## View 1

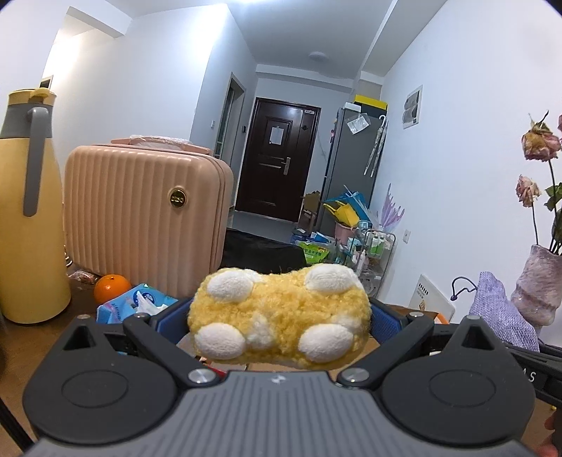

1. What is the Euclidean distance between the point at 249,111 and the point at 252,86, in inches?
18.0 inches.
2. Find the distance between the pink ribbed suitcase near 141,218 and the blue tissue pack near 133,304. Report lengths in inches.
5.0 inches.
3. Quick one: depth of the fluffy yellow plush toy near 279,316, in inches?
4.3 inches.
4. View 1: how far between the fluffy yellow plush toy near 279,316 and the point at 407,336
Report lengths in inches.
2.1 inches.
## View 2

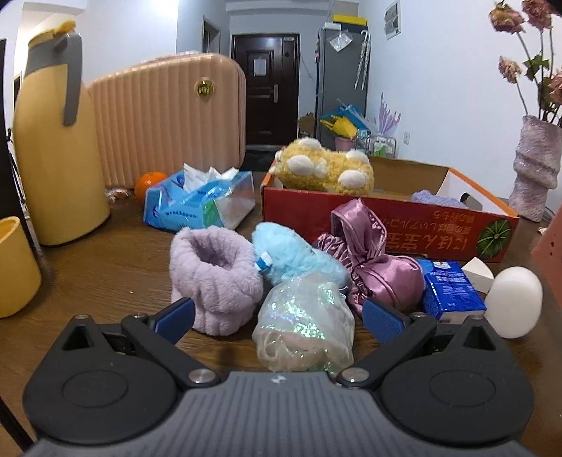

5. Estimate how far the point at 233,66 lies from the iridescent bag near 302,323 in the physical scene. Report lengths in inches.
15.6 inches.
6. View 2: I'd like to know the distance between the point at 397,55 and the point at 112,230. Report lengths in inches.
88.2 inches.
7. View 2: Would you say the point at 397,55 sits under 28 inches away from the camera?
No.
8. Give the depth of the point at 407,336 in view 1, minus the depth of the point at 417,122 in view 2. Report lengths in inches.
-53.3 inches.
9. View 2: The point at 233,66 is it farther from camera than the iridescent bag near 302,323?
Yes.
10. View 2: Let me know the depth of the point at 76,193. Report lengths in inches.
10.8 inches.
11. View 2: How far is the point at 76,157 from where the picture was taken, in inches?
10.2 inches.
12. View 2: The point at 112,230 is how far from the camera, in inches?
12.5 inches.
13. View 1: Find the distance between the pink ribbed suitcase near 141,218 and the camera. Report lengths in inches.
13.9 inches.
